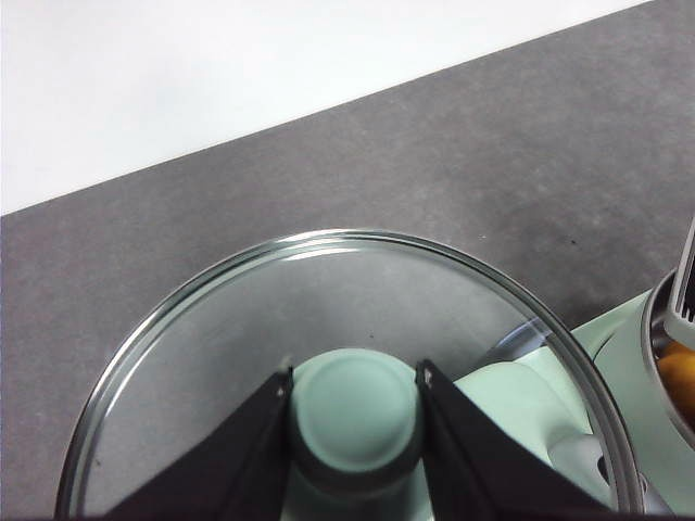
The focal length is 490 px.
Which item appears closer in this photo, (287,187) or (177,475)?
(177,475)

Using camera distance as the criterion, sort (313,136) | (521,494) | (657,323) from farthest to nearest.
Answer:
(313,136) → (657,323) → (521,494)

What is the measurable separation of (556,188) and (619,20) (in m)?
0.360

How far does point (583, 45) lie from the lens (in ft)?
2.197

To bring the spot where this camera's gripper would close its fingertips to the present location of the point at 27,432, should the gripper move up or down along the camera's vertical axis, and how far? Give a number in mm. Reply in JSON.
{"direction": "down", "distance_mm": 103}

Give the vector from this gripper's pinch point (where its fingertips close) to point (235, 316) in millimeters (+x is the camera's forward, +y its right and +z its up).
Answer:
(44, -42, 11)

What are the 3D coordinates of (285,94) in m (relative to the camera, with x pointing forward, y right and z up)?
(0.551, -0.079, 0.186)

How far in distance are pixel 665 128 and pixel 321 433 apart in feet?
2.075

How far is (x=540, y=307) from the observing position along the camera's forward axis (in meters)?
0.163

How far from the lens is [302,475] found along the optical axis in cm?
10.3

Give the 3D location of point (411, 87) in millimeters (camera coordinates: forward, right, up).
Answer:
(620, 69, 218)

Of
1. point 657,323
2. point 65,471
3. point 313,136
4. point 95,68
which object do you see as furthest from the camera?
point 313,136

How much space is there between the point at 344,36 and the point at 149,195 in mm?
268

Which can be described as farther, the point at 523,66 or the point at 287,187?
the point at 523,66

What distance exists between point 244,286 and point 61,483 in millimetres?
74

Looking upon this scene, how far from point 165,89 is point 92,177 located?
12.4cm

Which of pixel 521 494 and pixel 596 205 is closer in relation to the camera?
pixel 521 494

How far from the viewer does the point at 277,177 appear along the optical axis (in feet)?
1.746

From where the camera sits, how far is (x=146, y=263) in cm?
46.9

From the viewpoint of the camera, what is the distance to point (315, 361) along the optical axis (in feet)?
0.360

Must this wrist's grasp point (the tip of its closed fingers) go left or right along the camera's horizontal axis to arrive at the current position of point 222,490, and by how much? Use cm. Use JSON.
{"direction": "left", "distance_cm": 2.1}

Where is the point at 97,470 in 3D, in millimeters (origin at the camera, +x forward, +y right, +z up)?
(136, -71, -57)

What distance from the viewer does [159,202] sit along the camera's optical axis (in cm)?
51.1

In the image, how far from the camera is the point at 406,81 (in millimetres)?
625

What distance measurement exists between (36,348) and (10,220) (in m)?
0.157

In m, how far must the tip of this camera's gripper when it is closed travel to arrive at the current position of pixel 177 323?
0.067

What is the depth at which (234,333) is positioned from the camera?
169 millimetres
